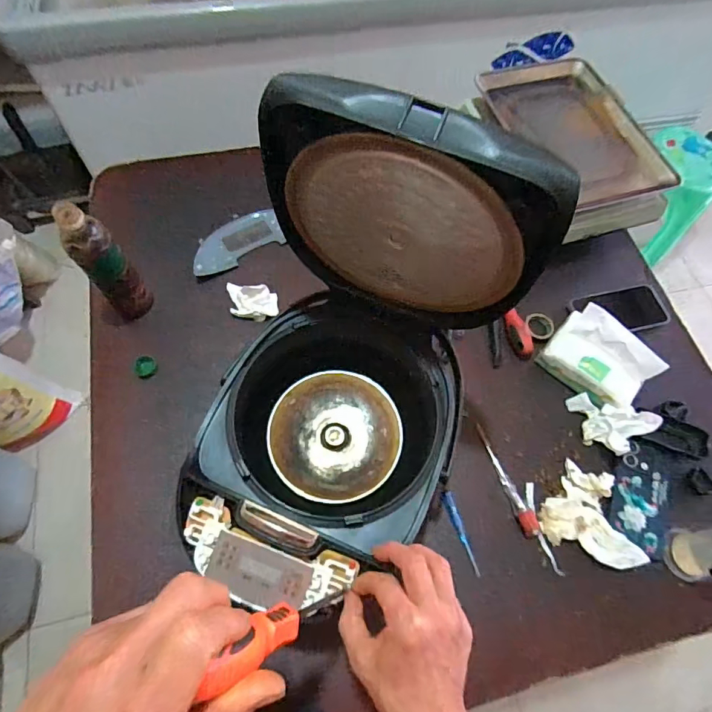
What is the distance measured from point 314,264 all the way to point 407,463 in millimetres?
270

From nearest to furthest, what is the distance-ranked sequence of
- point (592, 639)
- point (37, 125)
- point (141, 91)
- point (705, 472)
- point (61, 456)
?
1. point (592, 639)
2. point (705, 472)
3. point (141, 91)
4. point (61, 456)
5. point (37, 125)

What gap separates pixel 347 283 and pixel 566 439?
1.356ft

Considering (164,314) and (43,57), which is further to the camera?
(43,57)

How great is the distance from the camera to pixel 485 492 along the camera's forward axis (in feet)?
2.14

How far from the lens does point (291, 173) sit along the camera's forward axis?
0.42 meters

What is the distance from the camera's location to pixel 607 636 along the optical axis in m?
0.59

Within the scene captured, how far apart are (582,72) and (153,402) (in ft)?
3.14

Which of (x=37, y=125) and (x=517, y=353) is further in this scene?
(x=37, y=125)

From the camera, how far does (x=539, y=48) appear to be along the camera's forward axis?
130.3 centimetres

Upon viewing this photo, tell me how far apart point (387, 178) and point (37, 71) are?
3.756ft

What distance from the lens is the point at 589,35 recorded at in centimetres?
176.7

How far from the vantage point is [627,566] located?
60.4 centimetres

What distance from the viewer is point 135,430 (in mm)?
683

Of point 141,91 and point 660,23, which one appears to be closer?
point 141,91

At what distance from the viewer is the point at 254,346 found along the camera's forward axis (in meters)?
0.56

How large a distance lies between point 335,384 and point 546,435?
1.082 ft

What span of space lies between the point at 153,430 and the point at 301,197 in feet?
1.45

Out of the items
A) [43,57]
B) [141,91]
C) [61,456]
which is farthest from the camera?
[61,456]

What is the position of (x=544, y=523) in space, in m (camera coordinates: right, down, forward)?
(0.254, 0.225, 0.622)

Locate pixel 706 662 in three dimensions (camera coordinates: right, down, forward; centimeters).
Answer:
(95.2, 83.3, 125.5)

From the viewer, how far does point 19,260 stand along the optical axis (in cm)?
149.9

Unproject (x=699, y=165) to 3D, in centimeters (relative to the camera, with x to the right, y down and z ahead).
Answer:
(108.9, -60.2, 146.4)
